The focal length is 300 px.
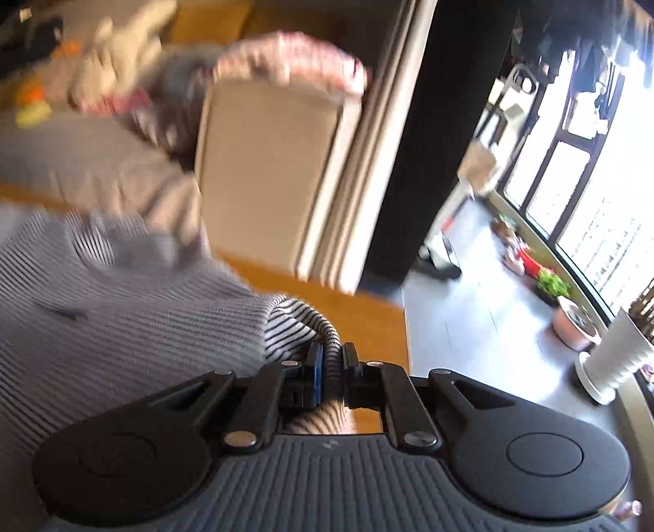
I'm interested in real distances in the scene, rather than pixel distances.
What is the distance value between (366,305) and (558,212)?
2778mm

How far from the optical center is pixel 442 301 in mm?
1315

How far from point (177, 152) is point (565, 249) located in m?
2.655

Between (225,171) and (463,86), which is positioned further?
(463,86)

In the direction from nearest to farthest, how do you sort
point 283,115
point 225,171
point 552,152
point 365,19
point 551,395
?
point 283,115 < point 225,171 < point 365,19 < point 551,395 < point 552,152

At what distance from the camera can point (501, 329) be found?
1.289m

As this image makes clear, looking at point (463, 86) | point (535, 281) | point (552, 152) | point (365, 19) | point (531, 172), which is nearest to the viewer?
point (463, 86)

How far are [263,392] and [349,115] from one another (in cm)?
48.5

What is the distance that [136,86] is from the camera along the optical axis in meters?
0.812

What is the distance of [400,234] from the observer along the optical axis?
1.088 meters

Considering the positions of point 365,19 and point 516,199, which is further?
point 516,199

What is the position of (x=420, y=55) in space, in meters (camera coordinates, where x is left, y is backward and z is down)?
(-0.243, -0.642, -0.614)

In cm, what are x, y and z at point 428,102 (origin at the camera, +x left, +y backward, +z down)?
(-29.3, -77.7, -53.9)

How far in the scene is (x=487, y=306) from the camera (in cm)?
141.0

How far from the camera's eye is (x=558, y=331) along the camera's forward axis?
4.514 ft

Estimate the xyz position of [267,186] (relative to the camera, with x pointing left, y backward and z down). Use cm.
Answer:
(11.1, -49.7, -16.0)

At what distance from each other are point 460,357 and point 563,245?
70.85 inches

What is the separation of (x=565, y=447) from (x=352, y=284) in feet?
3.292

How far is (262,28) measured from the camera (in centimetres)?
88.5

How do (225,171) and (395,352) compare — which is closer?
(395,352)

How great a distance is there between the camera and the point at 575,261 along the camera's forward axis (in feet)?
5.936

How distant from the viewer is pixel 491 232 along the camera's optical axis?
2370mm

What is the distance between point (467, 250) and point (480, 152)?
2.817 feet
